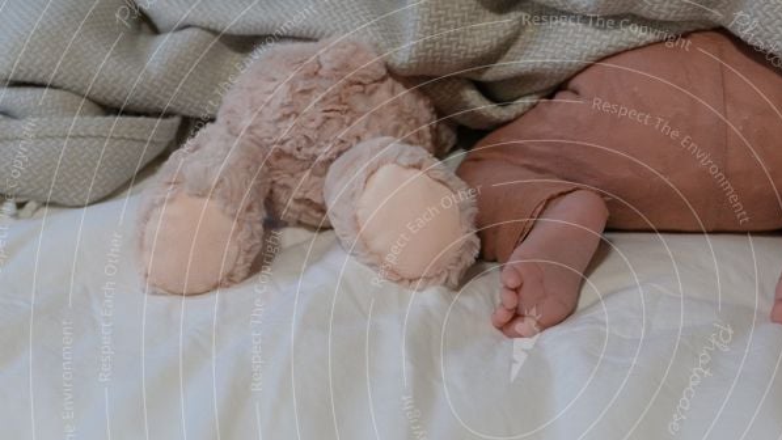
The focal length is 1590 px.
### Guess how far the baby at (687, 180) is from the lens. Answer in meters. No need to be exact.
0.97 meters.

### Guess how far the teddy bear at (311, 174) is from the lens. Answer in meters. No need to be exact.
0.96 meters.

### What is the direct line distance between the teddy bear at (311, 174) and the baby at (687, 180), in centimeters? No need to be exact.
23 centimeters.

